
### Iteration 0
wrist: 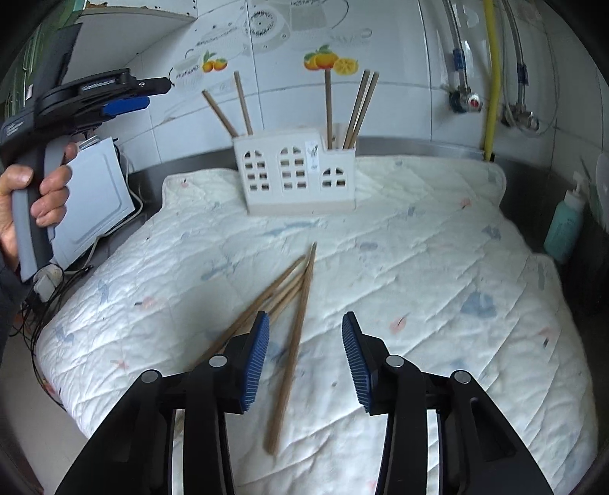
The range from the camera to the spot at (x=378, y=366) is 76 millimeters.
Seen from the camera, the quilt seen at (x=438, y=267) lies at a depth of 248 millimeters.

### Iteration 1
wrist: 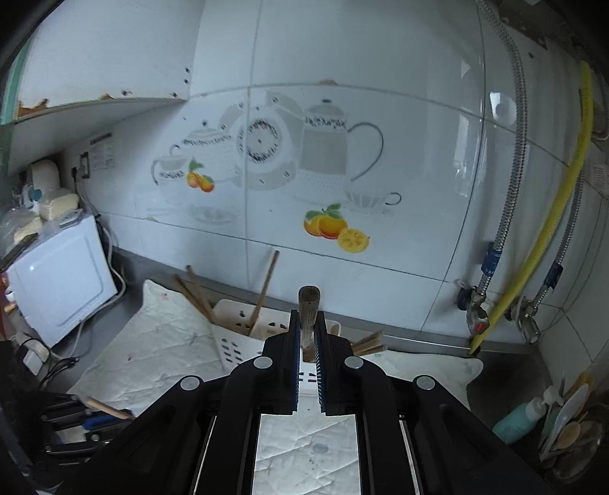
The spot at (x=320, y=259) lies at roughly 367 millimeters from the camera.
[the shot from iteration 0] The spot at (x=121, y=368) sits 172 millimeters from the camera.
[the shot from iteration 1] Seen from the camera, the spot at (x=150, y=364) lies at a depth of 368 millimeters.
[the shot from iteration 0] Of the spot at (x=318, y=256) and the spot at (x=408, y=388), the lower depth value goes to the spot at (x=408, y=388).
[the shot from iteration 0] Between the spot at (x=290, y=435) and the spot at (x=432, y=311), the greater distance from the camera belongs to the spot at (x=432, y=311).
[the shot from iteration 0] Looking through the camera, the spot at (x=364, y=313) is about 212 millimeters away.
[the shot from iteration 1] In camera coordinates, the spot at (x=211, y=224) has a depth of 399 millimeters.
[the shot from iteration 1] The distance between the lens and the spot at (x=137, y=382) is 322 millimeters.
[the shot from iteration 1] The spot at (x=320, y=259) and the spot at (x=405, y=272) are 134 millimeters apart.
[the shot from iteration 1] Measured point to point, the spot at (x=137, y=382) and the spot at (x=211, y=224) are 348 millimeters apart.
